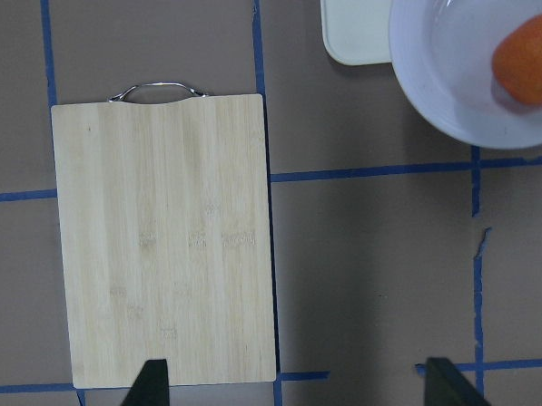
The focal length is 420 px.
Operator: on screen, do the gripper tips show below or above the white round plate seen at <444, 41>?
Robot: Below.
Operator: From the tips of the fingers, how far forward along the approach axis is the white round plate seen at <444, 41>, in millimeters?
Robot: Approx. 258 mm.
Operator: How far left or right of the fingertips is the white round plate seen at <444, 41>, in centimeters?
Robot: 15.8 cm to the right.
